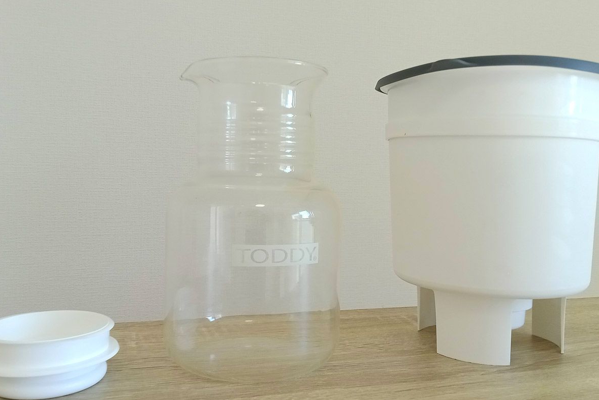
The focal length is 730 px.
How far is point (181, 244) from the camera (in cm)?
54.9
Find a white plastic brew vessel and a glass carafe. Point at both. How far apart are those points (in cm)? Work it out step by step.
White plastic brew vessel: at (499, 188), depth ≈ 52.2 cm
Glass carafe: at (252, 228), depth ≈ 53.3 cm
Gap across the image ≈ 18.0 cm
Depth gap = 53.3 − 52.2 = 1.1 cm
Total distance = √(gap across the image² + depth gap²) = √(18.0² + 1.1²) = 18.0 cm
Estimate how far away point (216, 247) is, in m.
0.54
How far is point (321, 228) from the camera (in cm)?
55.0
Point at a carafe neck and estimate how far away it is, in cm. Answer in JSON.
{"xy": [255, 117], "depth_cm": 53.3}
